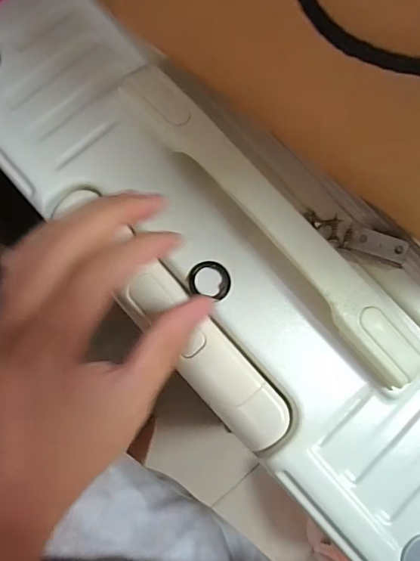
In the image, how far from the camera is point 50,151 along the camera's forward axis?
0.241 m

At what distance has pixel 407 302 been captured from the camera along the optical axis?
236mm

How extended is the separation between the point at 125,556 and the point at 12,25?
37.3 centimetres

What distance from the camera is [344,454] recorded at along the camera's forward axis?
21.9cm

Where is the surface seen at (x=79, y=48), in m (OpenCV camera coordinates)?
(-0.076, -0.136, 0.253)

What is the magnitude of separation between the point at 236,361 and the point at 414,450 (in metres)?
0.103

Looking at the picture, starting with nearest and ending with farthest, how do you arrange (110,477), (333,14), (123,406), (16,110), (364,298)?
(333,14)
(123,406)
(364,298)
(16,110)
(110,477)

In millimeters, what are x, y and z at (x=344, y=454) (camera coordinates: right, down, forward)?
(69, 89, 219)

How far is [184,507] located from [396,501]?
0.734ft

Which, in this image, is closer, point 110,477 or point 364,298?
point 364,298

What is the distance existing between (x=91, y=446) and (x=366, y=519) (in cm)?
14.2

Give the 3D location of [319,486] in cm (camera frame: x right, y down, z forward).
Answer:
(5.6, 10.4, 21.8)

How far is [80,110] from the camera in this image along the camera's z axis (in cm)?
24.6

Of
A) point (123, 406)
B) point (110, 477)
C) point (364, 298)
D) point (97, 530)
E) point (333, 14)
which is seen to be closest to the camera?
point (333, 14)

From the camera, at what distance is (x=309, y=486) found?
8.58 inches

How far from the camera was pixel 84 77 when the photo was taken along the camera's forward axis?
0.818 feet

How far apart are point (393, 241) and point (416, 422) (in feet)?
0.316

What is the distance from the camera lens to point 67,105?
0.247 metres

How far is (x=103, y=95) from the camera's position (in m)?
0.248

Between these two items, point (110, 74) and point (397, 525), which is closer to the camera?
point (397, 525)

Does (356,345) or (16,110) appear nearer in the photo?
(356,345)

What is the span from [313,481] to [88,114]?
23.3 cm

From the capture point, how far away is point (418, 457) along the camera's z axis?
0.224 metres
